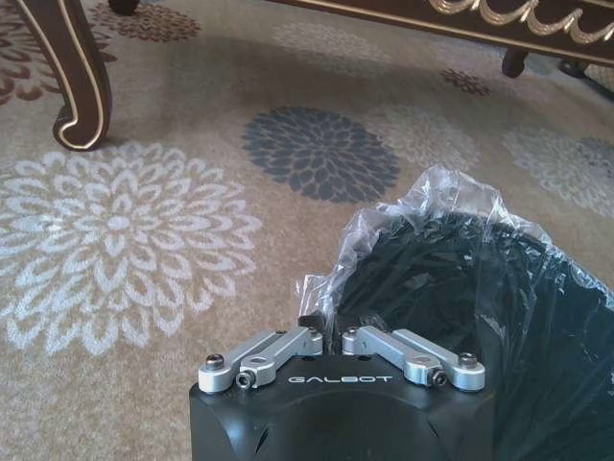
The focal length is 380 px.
* **the spot at pixel (x=21, y=325) depth estimate:** 45.5 centimetres
* **the spot at pixel (x=565, y=90) z-depth:** 165.7 centimetres
* **the spot at pixel (x=376, y=199) z-depth:** 79.7 centimetres
* **the spot at pixel (x=413, y=64) depth from viewpoint:** 142.3 centimetres
* **the spot at pixel (x=197, y=82) observed depth:** 95.2 centimetres
